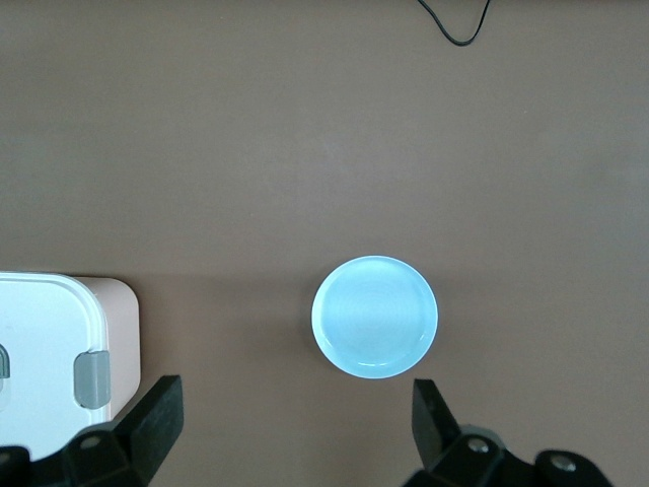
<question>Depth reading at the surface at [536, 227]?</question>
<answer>58.0 cm.</answer>
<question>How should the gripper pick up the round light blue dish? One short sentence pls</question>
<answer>Pinch it gently by the rim and keep it level as you lift.</answer>
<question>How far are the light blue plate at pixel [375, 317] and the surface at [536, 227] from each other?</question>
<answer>27.4 cm.</answer>
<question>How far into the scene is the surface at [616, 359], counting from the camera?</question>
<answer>59.2 cm.</answer>
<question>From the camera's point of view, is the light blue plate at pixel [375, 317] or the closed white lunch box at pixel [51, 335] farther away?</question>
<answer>The light blue plate.</answer>
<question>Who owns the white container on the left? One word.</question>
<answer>Unknown</answer>
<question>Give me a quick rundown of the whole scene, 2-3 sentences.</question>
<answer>A round light blue dish sits on a plain brownish-grey surface, with a white lidded container with grey clips partly in view at the left edge. Two black gripper fingers show along the bottom. A thin dark cable loops in at the top.</answer>
